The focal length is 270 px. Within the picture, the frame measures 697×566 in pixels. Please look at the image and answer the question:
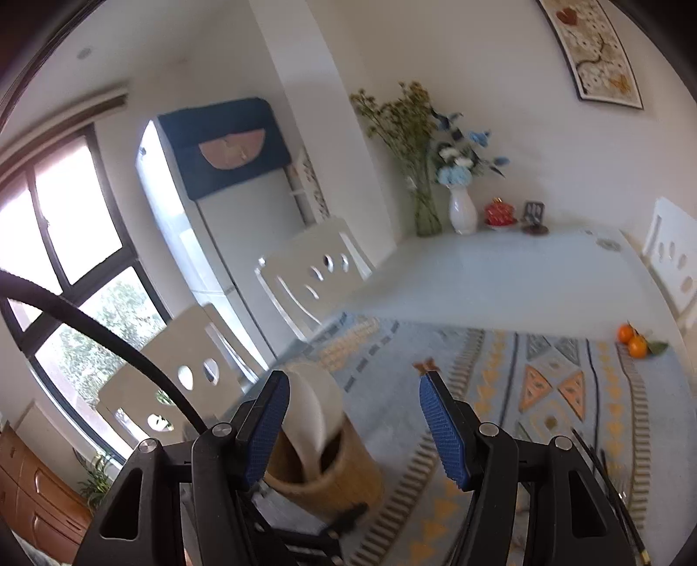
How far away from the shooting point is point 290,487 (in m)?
0.167

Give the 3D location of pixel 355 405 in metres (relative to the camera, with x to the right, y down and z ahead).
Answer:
(0.007, 0.138, 0.367)

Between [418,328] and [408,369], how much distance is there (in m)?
0.112

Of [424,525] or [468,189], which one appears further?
[468,189]

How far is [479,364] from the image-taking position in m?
0.350

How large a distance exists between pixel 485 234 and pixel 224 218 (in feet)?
3.163

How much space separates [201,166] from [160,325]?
3.695 feet

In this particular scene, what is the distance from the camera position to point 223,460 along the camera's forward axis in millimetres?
62

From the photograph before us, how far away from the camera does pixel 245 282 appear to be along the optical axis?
3.518 feet

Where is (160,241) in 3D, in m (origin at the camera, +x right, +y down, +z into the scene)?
(-1.083, -0.386, 1.212)

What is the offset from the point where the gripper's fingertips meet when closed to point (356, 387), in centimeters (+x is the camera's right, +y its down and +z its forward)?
(0.9, 8.2, 26.7)

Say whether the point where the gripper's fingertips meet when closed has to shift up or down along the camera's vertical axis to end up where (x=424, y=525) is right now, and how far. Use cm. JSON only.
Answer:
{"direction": "down", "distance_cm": 18.0}

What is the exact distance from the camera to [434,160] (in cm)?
75.6

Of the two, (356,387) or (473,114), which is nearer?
(356,387)

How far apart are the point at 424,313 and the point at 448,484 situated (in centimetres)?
34.6

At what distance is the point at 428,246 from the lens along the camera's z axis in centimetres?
80.2

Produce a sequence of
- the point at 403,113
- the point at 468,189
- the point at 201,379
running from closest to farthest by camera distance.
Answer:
the point at 201,379 < the point at 403,113 < the point at 468,189

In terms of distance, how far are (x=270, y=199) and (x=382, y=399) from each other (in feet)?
3.429

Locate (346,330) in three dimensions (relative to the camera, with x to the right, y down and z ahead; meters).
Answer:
(-0.008, 0.043, 0.543)

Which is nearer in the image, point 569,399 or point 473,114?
point 569,399

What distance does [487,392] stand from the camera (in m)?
0.306

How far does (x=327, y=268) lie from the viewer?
0.784 metres

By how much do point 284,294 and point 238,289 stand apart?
0.491 meters

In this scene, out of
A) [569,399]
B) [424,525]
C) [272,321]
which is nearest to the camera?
[424,525]

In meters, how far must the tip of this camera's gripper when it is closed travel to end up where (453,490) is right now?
0.208

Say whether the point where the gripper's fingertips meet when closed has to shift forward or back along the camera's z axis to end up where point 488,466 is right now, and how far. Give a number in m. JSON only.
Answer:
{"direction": "back", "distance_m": 0.072}

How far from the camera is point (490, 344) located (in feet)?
1.266
